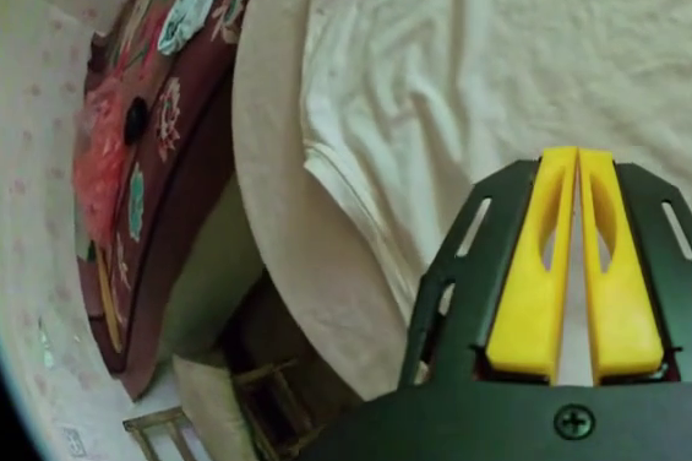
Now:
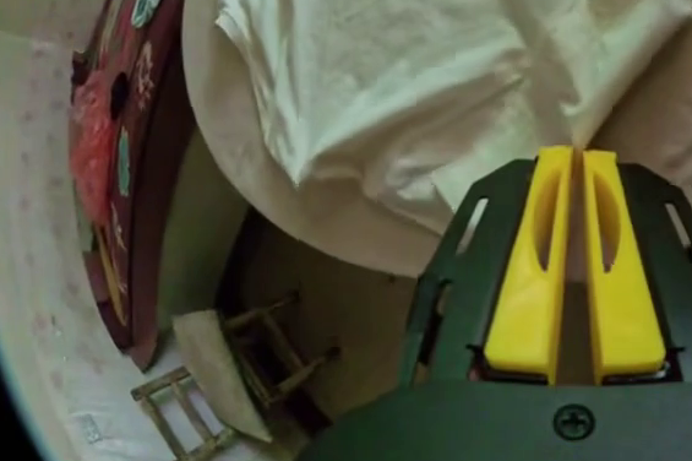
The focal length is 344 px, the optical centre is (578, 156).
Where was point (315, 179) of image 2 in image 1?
hidden
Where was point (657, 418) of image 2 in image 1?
on the gripper
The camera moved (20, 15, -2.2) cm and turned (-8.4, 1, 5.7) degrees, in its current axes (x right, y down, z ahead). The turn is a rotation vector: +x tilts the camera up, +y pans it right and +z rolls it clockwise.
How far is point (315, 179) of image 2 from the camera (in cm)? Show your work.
Same point in image 1: hidden, so can't triangulate
Depth by eye ≈ 23.9 cm
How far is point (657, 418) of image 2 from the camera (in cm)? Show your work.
Same point in image 1: it moves with the camera, so can't triangulate
Depth by eye ≈ 4.5 cm
